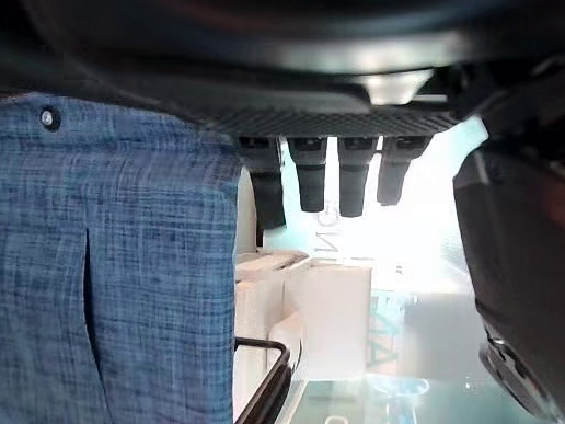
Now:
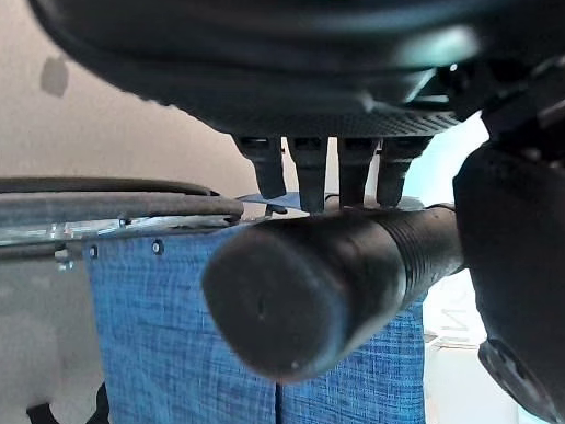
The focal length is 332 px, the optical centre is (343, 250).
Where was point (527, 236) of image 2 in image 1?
on the gripper
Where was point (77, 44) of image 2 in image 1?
on the gripper
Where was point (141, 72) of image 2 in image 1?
on the gripper
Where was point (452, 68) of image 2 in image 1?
on the gripper
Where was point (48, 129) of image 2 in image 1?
out of view
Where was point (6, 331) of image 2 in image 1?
out of view
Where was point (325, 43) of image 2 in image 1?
on the gripper
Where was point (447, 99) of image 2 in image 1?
on the gripper
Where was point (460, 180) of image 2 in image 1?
on the gripper
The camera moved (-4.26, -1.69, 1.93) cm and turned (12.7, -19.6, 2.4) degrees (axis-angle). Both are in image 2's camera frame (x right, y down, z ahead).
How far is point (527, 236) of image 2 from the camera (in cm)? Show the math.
In image 1: it moves with the camera, so can't triangulate
Depth ≈ 5.7 cm
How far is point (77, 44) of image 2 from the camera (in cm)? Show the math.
In image 1: it moves with the camera, so can't triangulate
Depth ≈ 4.4 cm
